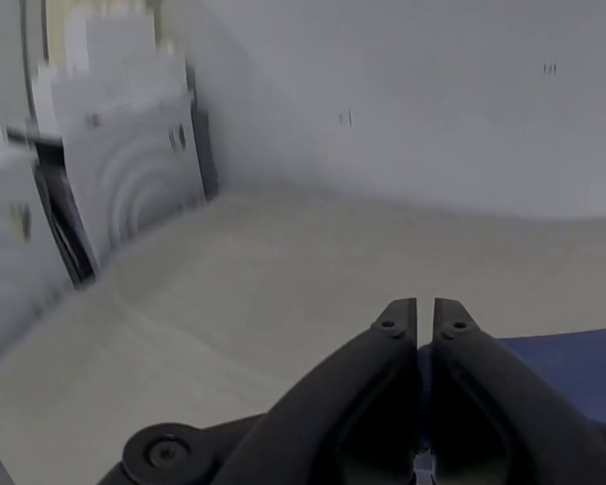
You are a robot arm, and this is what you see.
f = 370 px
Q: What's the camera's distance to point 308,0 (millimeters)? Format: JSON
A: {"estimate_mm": 1025}
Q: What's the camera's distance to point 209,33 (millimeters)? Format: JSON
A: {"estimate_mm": 1284}
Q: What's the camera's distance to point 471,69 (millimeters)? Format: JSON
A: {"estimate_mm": 889}
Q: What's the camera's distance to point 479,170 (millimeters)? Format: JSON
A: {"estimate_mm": 1034}
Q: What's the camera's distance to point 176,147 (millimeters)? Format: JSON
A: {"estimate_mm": 1322}
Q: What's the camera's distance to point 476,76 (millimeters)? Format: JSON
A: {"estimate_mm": 891}
